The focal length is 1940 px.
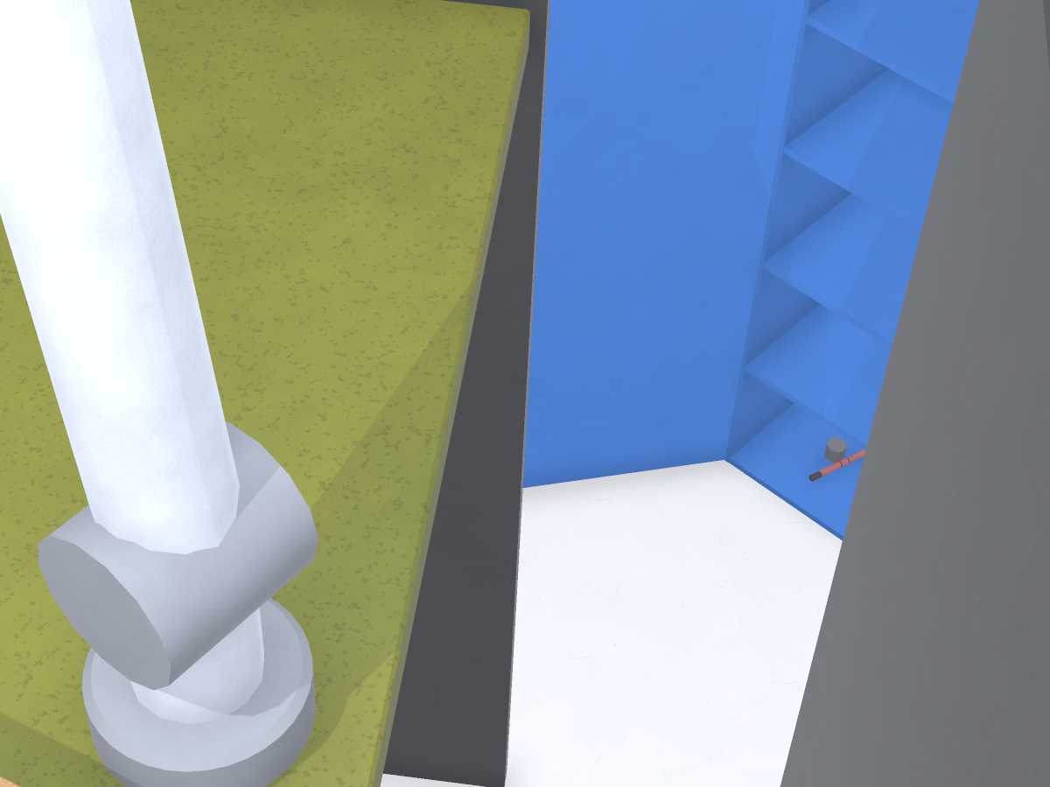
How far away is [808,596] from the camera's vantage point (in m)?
1.980

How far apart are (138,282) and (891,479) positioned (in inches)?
30.05

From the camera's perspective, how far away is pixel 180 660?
707mm

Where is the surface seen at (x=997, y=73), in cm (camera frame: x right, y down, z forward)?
(25.6, -17.3, 105.2)

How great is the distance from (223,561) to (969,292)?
1.667 ft

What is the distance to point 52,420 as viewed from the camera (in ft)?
3.047

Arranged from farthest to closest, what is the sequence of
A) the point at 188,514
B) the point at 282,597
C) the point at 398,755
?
the point at 398,755 → the point at 282,597 → the point at 188,514

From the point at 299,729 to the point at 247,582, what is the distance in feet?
0.330

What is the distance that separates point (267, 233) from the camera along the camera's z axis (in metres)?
1.023

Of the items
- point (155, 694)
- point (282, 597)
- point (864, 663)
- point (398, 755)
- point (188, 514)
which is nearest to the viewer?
point (188, 514)

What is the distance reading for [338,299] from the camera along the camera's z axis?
991 millimetres

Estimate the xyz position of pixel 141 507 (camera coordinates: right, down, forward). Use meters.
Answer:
(-0.135, 0.040, 0.682)

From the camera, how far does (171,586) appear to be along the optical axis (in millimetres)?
696

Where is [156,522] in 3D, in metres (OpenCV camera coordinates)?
(-0.131, 0.046, 0.688)

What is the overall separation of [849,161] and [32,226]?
1.254 metres

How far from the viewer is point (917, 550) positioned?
1.136 meters

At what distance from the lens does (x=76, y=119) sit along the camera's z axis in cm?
57.3

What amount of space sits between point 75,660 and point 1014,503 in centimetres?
42.0

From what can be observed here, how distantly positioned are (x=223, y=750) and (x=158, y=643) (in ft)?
0.292

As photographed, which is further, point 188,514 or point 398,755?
point 398,755

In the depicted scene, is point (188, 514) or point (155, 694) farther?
point (155, 694)

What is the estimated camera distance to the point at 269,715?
78.0 cm
